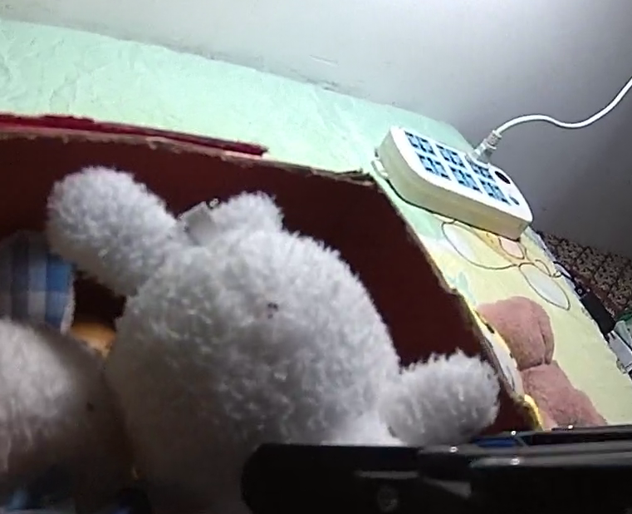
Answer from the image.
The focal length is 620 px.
Query: Would you say the spot at pixel 161,467 or the spot at pixel 476,264 is farther from the camera? Answer in a sentence.
Result: The spot at pixel 476,264 sits farther back.
Query: how far is it the spot at pixel 362,17 to the spot at pixel 521,269
A rough figure will do. Tell me briefly.
Result: Somewhere around 320 millimetres.
Query: From where this photo was taken, how far away is the spot at pixel 609,270? A rough figure will do. Tell me briefly.
Result: Around 1154 millimetres.
Query: depth from camera for the spot at pixel 521,269
A rough figure will do. Tell me briefly.
Result: 597 millimetres.
Query: Find the depth of the spot at pixel 362,17. A rough figure will do. Answer in a sentence.
Result: It's about 650 millimetres away.
Query: What's the depth of the spot at pixel 462,224 in this frame? A rough figure will do. Tell me briefly.
Result: 602 millimetres or so.
Query: how far away is the spot at pixel 70,297 from the camera in this shot
A rough figure will do. Tell me briefly.
Result: Maybe 200 millimetres.
Query: how far is it the spot at pixel 609,270 to the spot at pixel 161,467
A rough figure will do. Tell me briefly.
Result: Around 1199 millimetres.
